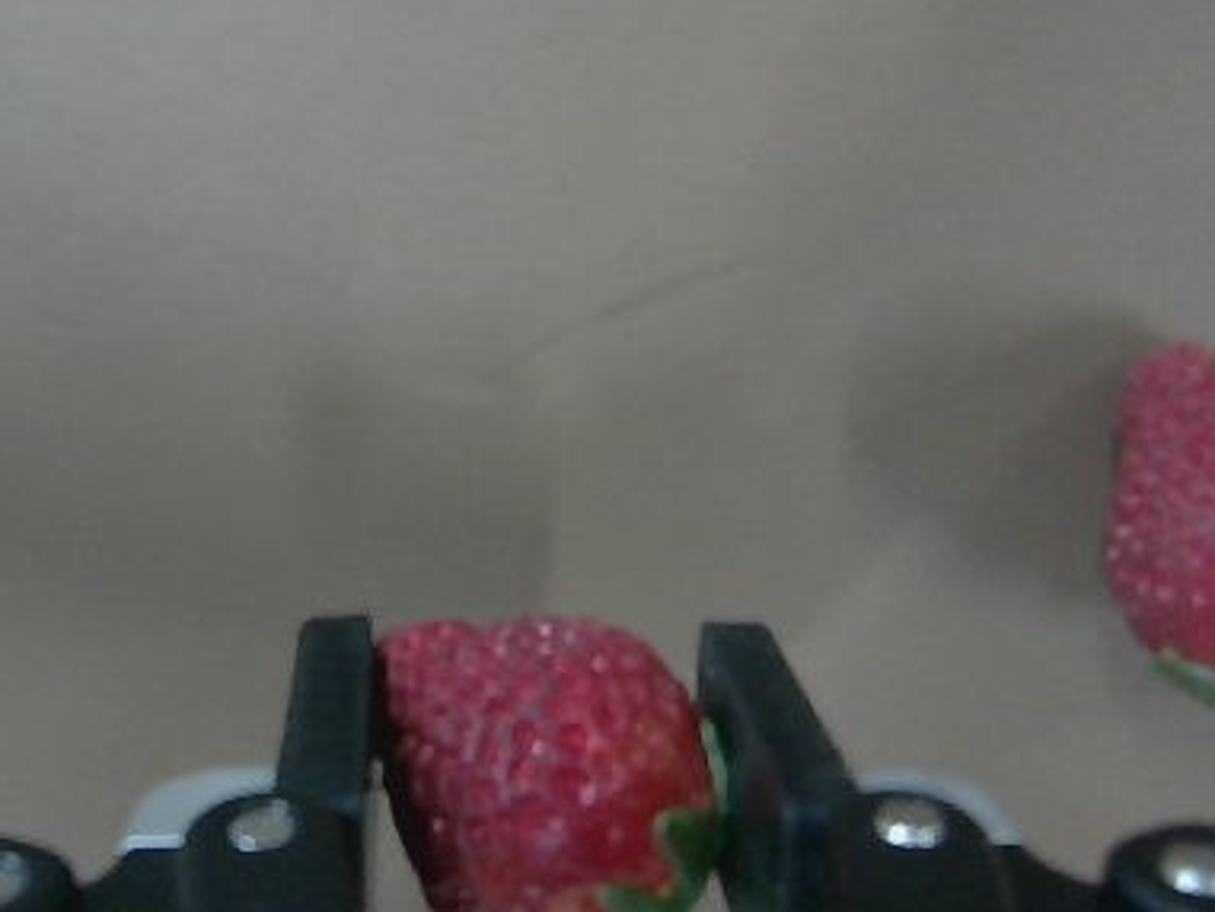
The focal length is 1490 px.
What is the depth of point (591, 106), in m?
0.15
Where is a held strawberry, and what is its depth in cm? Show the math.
Pixel: (543, 782)
Endpoints: (393, 802), (721, 789)
Apparent size = sqrt((721 - 393)^2 + (802 - 789)^2) = 328 px
Real size: about 3.1 cm
Depth = focal length * real size / apparent size = 1490 * 3.1 / 328 = 14.1 cm
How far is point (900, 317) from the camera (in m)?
0.16
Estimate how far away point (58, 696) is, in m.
0.18
